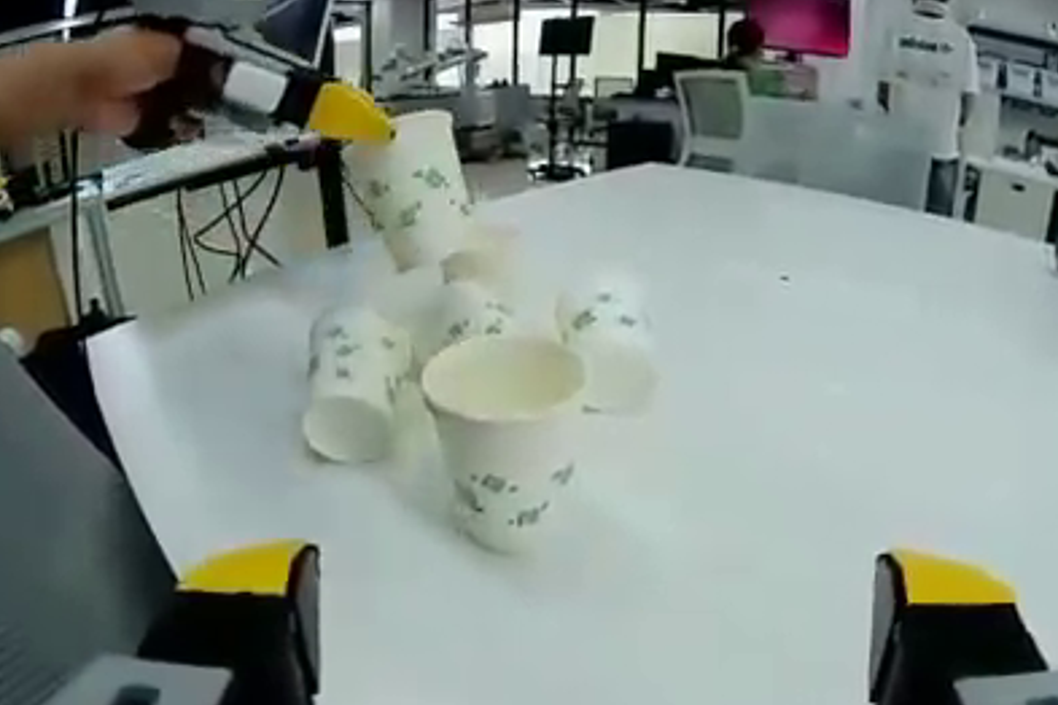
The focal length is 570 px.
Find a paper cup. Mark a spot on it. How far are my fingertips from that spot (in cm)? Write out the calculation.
Where the fingertips would meet: pixel (636, 514), depth ≈ 12.8 cm
Paper cup: pixel (407, 181), depth ≈ 29.6 cm
Forward = object depth - fingertip depth = 29.6 - 12.8 = 16.8 cm
Right of the fingertips ≈ -11.0 cm
Down from the fingertips ≈ -11.1 cm
Distance = sqrt(forward^2 + right^2 + down^2) = sqrt(16.8^2 + (-11.0)^2 + (-11.1)^2) = 22.9 cm
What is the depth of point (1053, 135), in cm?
343.0
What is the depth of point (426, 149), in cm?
29.6
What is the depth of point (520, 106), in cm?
495.7
